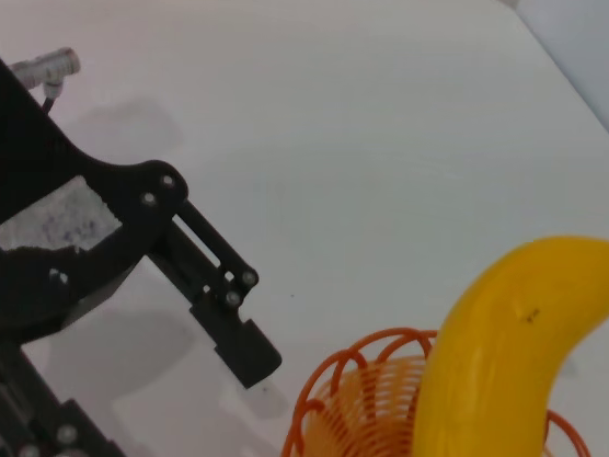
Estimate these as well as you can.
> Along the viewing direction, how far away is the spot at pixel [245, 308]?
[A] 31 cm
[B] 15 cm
[A] 31 cm
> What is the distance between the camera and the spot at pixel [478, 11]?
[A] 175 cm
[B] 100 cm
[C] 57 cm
[C] 57 cm
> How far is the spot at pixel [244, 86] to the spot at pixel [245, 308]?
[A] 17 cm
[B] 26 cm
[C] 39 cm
[A] 17 cm
